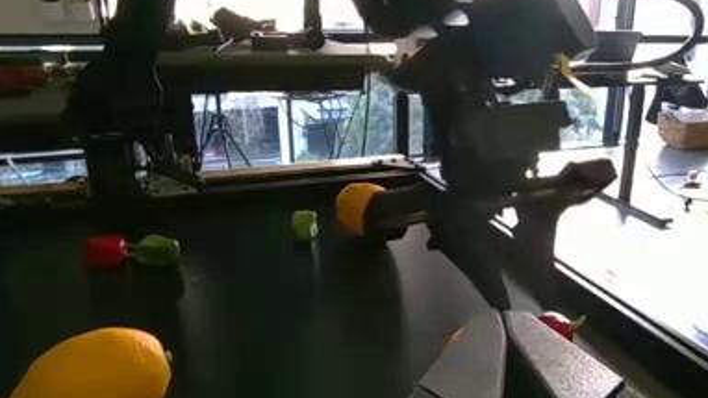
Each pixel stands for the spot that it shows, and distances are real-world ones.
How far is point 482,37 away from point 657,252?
8.905 feet

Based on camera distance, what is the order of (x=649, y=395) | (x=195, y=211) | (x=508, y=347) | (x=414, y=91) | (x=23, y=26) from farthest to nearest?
(x=23, y=26)
(x=195, y=211)
(x=414, y=91)
(x=649, y=395)
(x=508, y=347)

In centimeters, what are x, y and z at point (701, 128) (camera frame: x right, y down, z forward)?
(281.8, -58.5, 452.4)

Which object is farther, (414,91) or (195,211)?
(195,211)

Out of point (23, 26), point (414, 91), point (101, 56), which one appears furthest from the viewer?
point (23, 26)

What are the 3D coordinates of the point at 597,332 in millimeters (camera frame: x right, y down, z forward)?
(190, 104, 441)

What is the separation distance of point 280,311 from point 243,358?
0.07 metres

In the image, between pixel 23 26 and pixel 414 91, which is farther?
pixel 23 26

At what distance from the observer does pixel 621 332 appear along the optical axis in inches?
16.65

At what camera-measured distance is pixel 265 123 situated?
3381 mm

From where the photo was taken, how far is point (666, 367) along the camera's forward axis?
1.240 ft

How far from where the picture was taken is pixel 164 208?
750mm

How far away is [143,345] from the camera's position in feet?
1.18

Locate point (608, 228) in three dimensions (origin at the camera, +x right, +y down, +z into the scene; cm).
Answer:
(136.2, 15.5, 303.7)

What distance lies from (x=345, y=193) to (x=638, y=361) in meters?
0.34

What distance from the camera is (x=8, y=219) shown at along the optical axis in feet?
2.34

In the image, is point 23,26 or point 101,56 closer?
point 101,56

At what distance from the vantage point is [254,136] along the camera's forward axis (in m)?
3.40

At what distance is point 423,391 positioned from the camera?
0.235 ft

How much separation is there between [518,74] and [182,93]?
0.76 m

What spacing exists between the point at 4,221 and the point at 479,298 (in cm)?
52.5

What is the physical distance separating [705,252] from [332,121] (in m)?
2.10

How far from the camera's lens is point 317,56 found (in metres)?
1.13
